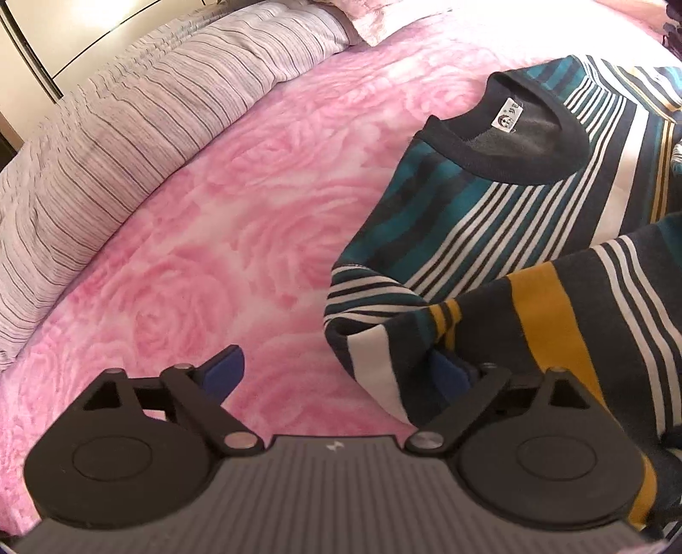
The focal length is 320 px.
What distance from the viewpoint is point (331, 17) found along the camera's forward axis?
30.3 centimetres

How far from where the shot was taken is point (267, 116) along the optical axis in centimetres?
29.6

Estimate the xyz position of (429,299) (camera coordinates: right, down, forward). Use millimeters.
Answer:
(46, 9, 161)

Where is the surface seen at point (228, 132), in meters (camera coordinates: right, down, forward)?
(-0.120, -0.160, 0.297)

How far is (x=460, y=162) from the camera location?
195 millimetres

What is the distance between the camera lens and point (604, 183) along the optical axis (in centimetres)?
16.0

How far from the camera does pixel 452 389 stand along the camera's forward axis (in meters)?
0.11

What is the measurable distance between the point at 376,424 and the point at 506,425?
92mm

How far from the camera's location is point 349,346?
0.14m

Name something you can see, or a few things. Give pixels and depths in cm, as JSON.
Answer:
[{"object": "small white label", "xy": [507, 117], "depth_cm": 21.8}, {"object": "grey striped duvet", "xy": [128, 137], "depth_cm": 23.2}, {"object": "sleeve", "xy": [554, 307], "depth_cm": 13.0}, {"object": "striped sweater", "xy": [490, 222], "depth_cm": 17.2}, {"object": "pink rose-patterned blanket", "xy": [213, 222], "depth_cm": 23.3}]

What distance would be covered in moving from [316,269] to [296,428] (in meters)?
0.09

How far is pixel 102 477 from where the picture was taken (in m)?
0.04

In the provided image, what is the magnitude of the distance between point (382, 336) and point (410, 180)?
0.363 ft

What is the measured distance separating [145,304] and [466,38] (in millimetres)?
500

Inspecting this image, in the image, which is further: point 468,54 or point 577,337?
point 468,54

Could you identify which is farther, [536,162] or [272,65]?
[272,65]

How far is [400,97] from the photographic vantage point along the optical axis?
267 millimetres

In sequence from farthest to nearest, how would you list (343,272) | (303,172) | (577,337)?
(303,172), (343,272), (577,337)
